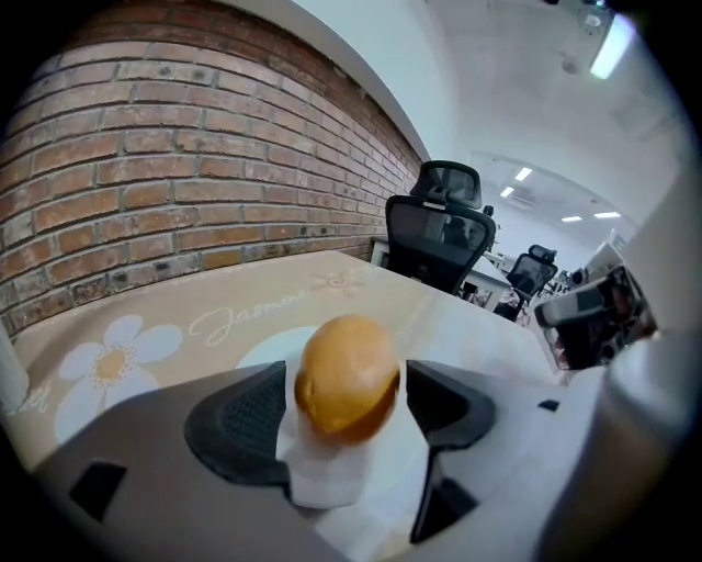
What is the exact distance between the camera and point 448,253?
2.254 feet

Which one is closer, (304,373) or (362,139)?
(304,373)

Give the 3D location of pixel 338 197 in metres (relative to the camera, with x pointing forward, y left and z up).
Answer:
(0.671, 0.055, 0.365)

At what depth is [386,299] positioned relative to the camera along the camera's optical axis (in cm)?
29.7

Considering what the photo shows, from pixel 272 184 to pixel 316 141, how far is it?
237 mm

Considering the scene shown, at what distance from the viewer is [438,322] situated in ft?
0.82

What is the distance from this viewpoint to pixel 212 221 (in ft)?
1.11

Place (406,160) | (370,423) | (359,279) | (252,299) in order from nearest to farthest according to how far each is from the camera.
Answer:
(370,423)
(252,299)
(359,279)
(406,160)

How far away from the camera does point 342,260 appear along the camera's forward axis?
45.9cm

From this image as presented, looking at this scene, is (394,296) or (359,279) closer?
(394,296)

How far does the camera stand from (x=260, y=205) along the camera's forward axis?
0.43 metres

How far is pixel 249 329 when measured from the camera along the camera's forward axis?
0.17 meters

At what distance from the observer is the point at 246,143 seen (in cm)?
31.9

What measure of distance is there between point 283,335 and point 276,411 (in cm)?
11.1

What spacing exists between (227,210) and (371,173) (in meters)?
0.72

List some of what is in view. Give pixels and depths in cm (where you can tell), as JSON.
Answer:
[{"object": "brick wall", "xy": [165, 165]}, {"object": "plate", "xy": [260, 352], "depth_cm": 14.0}]

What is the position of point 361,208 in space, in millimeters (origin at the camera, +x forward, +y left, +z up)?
(833, -54, 388)

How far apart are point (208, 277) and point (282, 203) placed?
0.34 m
